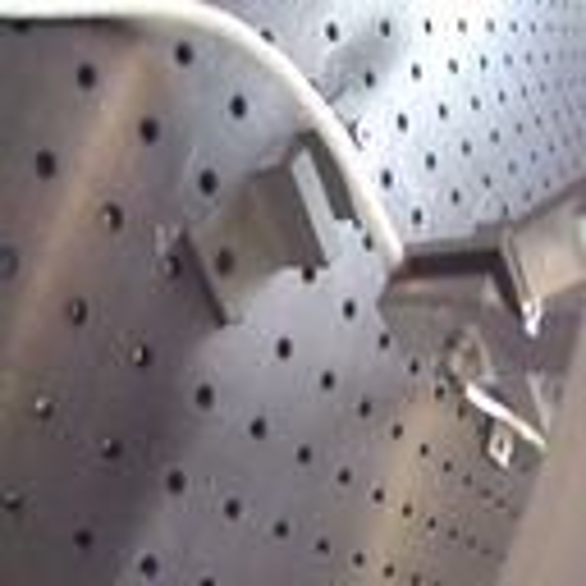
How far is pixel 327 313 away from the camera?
19.4 centimetres

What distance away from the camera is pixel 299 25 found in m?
0.182

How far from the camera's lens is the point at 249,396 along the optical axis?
173mm

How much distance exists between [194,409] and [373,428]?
88 millimetres

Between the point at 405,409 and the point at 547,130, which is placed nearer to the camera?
the point at 405,409

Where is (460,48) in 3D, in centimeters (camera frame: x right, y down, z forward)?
(9.2, -10.6, 24.9)

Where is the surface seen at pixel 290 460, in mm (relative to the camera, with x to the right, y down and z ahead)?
(-3, 48, 185)

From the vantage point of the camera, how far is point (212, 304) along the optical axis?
0.534 ft

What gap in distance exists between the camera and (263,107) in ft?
0.566

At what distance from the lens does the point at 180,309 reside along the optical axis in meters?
0.156

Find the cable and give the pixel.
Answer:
(299,93)

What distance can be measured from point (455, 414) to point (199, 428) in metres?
0.151

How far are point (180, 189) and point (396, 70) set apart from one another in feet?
0.387

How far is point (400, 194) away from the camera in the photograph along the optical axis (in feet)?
0.718

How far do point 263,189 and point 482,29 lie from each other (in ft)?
0.616

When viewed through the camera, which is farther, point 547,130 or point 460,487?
point 547,130

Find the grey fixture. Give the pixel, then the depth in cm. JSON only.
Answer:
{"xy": [258, 222], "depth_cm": 16.9}

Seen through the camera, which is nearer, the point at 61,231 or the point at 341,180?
the point at 61,231

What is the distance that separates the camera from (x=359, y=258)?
204mm
